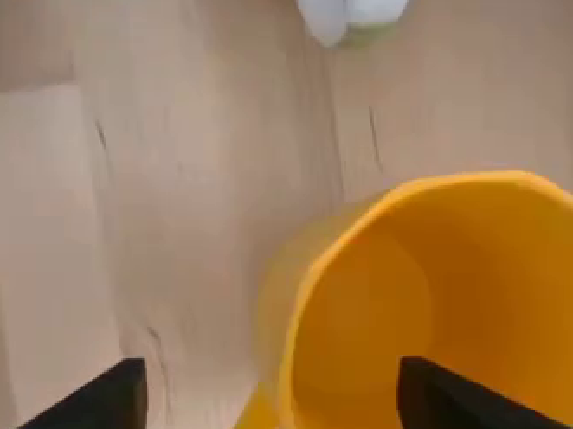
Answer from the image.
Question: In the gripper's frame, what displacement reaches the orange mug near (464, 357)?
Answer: Shift 0.069 m right, 0.033 m down and 0.071 m forward.

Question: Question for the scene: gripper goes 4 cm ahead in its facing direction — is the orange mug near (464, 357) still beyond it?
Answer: yes

